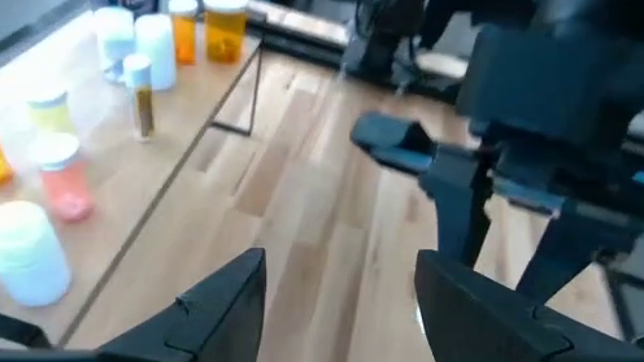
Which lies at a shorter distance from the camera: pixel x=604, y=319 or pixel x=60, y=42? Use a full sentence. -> Between pixel x=604, y=319 and pixel x=60, y=42, the one closer to the camera is pixel x=60, y=42.
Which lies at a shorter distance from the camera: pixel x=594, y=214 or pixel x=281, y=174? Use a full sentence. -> Between pixel x=594, y=214 and pixel x=281, y=174, the one closer to the camera is pixel x=594, y=214.
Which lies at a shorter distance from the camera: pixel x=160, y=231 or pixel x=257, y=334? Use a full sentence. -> Between pixel x=160, y=231 and pixel x=257, y=334, the one closer to the camera is pixel x=257, y=334.
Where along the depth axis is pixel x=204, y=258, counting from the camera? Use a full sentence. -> The estimated depth of pixel x=204, y=258 from the camera is 45.2 cm.
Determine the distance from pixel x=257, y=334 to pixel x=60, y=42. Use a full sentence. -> Going straight from pixel x=257, y=334 to pixel x=60, y=42 covers 45.3 cm.
